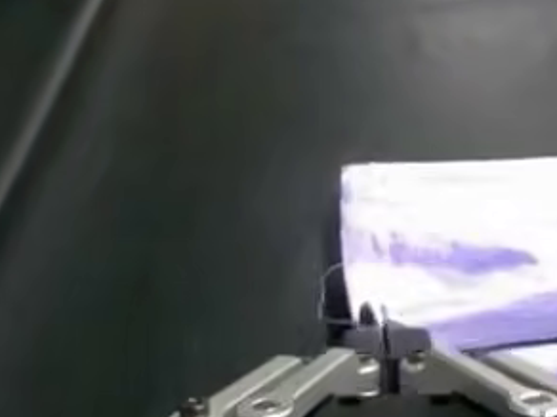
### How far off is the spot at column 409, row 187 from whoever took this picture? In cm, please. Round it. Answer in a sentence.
The depth of the spot at column 409, row 187 is 29cm.

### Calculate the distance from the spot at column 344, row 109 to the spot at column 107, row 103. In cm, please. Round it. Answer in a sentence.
The straight-line distance between the spot at column 344, row 109 and the spot at column 107, row 103 is 15cm.

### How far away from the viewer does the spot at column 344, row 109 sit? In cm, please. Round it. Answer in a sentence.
The estimated depth of the spot at column 344, row 109 from the camera is 36cm.

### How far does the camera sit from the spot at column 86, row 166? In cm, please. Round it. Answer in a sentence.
The estimated depth of the spot at column 86, row 166 from the camera is 37cm.

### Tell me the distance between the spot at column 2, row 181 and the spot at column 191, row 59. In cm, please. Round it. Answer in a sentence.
The vector from the spot at column 2, row 181 to the spot at column 191, row 59 has a length of 14cm.

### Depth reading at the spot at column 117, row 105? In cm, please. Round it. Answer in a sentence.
The depth of the spot at column 117, row 105 is 40cm.

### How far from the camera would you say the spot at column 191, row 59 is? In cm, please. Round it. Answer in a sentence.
The distance from the camera to the spot at column 191, row 59 is 42cm.

